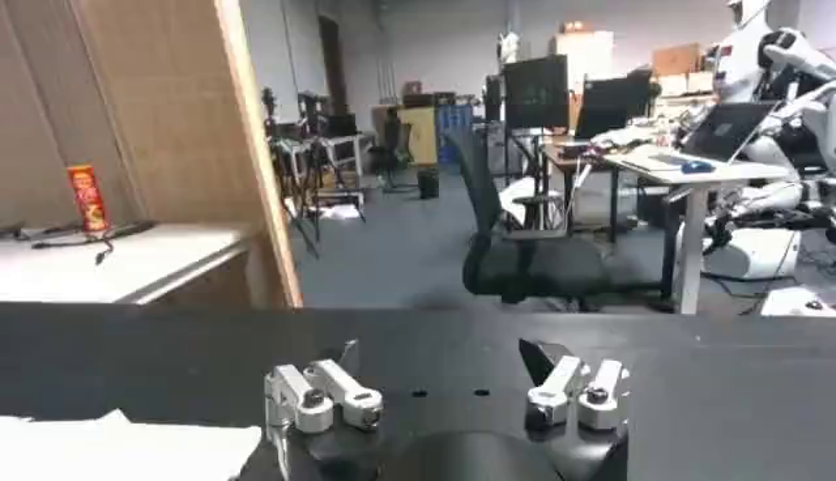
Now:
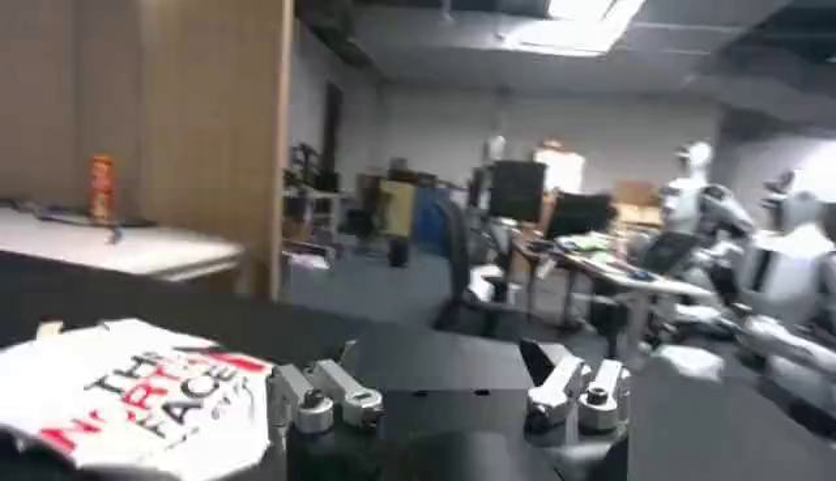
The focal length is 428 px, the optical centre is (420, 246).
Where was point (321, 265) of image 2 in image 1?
[352, 214]
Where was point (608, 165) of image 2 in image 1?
[642, 35]
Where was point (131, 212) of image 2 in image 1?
[130, 215]
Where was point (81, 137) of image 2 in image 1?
[64, 147]
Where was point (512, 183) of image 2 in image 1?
[532, 85]
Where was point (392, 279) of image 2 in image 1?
[424, 213]
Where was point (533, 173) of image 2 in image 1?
[553, 68]
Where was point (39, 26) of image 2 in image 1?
out of view
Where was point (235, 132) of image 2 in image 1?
[206, 105]
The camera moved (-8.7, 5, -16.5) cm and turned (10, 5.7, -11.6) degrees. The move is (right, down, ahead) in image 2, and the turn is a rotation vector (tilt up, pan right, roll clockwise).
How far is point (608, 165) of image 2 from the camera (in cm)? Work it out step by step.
In image 1: (642, 35)
Lens distortion: small
Corrected for the turn = (642, 35) rotated by (-10, -5.7, 11.6) degrees = (606, 167)
Shift in x = 606 - 608 = -2 px, too small to triangulate
Estimated depth ≈ 731.5 cm
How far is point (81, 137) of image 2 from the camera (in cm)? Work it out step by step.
In image 1: (64, 147)
Lens distortion: small
Corrected for the turn = (64, 147) rotated by (-10, -5.7, 11.6) degrees = (25, 141)
Shift in x = 25 - 81 = -56 px
Pixels from centre = 25 - 420 = -395 px
Depth = (focal length * move right - pixels from centre * move ahead) / shift = (428 * (-8.7) - (-395) * (-16.5)) / (-56) = (-3723.6 - 6517.5) / (-56) = -10241.1 / (-56) = 182.9 cm
